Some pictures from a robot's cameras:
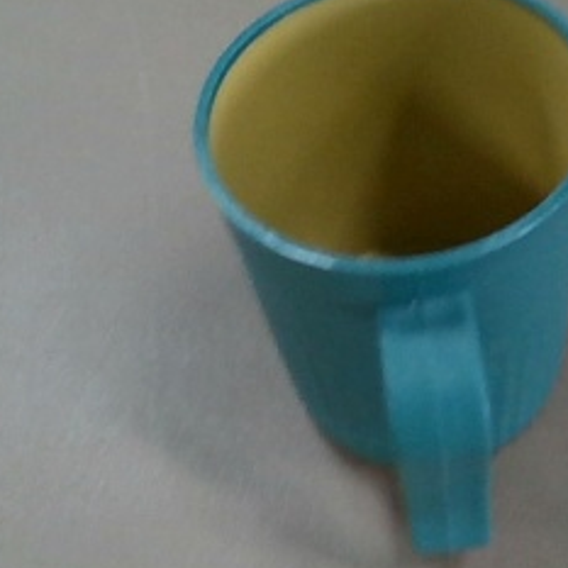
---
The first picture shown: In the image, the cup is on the right.
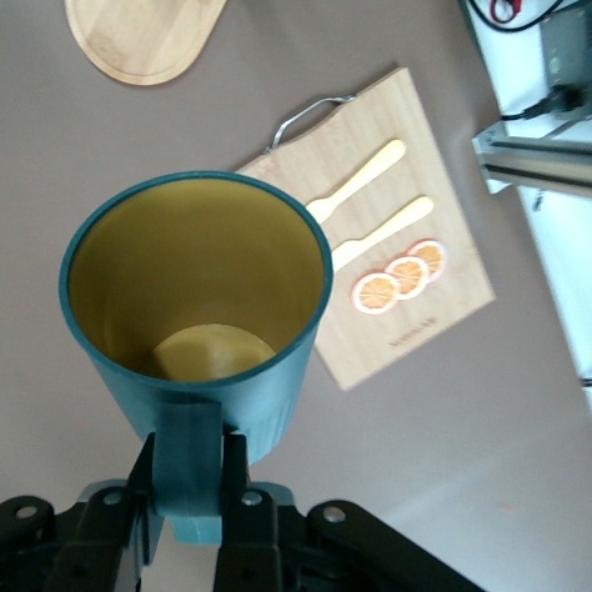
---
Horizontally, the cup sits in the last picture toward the left.
